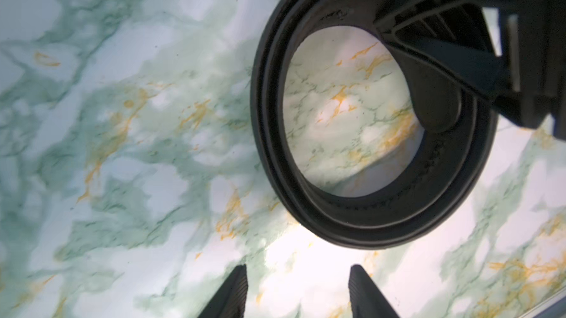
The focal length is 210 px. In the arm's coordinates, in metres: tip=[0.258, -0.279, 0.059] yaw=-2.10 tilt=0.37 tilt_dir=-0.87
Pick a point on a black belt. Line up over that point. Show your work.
Black belt: at (388, 217)
Spot straight below the gripper: (283, 227)
Gap right in the picture ~ 0.061 m
Gap up in the picture ~ 0.013 m
Picture right, in the arm's axes = (cos(yaw), sin(yaw)) = (cos(-2.10), sin(-2.10)) = (-0.505, -0.863)
Picture up, in the arm's axes = (-sin(yaw), cos(yaw)) = (0.863, -0.505)
Move = gap right * picture right + gap up * picture up = 0.061 * (-0.505, -0.863) + 0.013 * (0.863, -0.505) = (-0.020, -0.059) m
Target = tip + move = (0.258, -0.279) + (-0.020, -0.059) = (0.238, -0.338) m
Distance to move = sqrt((-0.020)**2 + (-0.059)**2) = 0.062 m
Lined up to begin with (within 0.02 m)? 0.062 >= 0.02, so no
